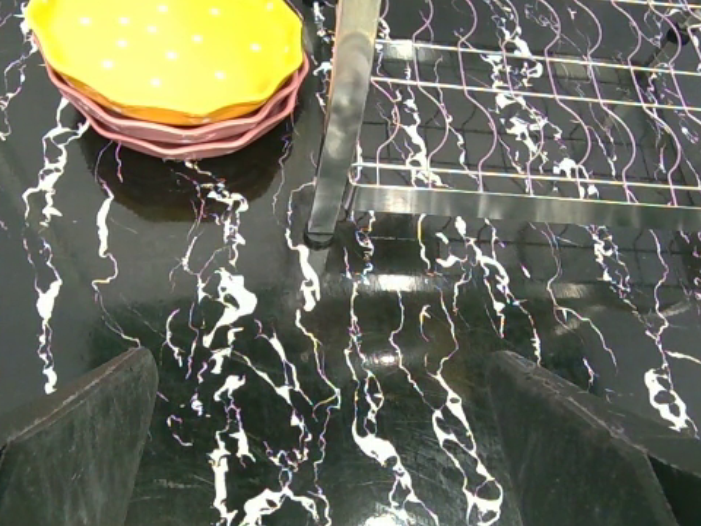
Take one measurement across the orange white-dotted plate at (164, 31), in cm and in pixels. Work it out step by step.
True size ≈ 19.3 cm
Edge pixels: (27, 7), (300, 60)
Size in the image = sqrt((300 - 27)^2 + (60 - 7)^2) = 278 px
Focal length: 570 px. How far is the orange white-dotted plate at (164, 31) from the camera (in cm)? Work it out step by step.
Depth = focal length * true size / size in the image = 570 * 19.3 / 278 = 39.6 cm
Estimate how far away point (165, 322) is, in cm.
38.7
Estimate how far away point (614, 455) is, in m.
0.087
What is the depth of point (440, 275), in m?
0.429
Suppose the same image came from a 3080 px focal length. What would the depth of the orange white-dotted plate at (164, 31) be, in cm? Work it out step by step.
Depth = focal length * true size / size in the image = 3080 * 19.3 / 278 = 213.8 cm
